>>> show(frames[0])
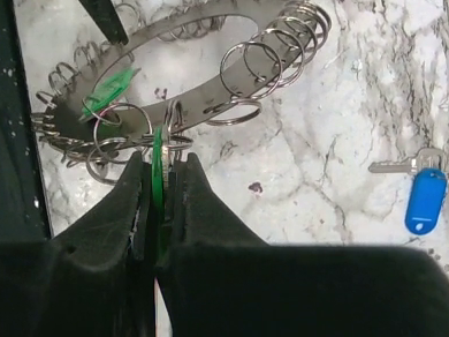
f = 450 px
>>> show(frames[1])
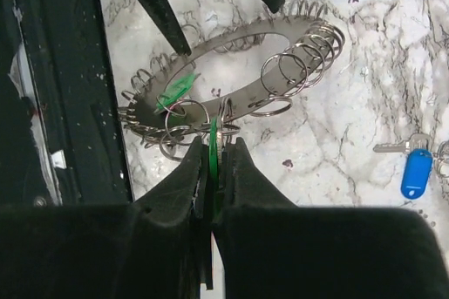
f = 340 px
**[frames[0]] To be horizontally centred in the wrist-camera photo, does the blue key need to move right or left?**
Left

